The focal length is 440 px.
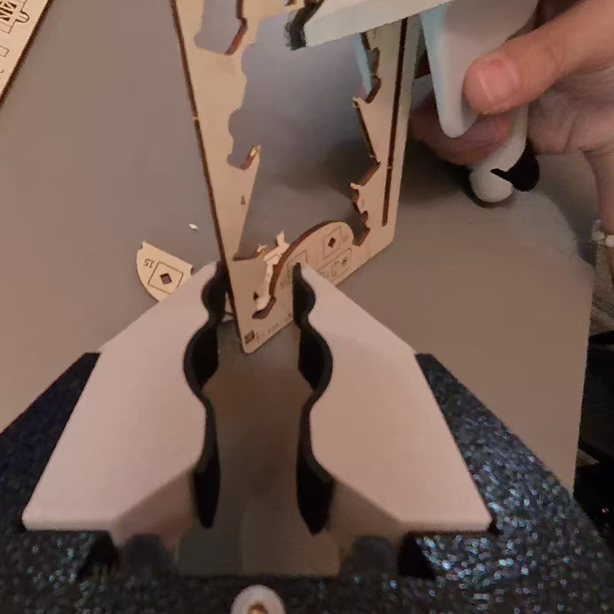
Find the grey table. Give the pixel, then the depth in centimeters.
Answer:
(22, 301), 13.0 centimeters

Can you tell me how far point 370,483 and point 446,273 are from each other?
15.8 cm

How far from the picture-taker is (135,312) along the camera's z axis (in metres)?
0.144

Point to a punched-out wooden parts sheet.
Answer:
(295, 86)

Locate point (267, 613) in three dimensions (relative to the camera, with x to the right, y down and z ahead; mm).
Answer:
(-5, 37, 51)

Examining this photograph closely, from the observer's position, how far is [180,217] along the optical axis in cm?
16.2

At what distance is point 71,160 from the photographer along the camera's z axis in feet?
0.494

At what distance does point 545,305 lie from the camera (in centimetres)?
23.5

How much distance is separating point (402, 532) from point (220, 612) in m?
0.028

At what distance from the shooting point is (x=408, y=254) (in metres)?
0.206

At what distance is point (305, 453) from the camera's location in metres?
0.077

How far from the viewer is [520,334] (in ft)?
0.724

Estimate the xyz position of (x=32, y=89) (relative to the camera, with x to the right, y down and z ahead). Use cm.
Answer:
(-10.1, -7.9, 15.2)

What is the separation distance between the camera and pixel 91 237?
0.145 m
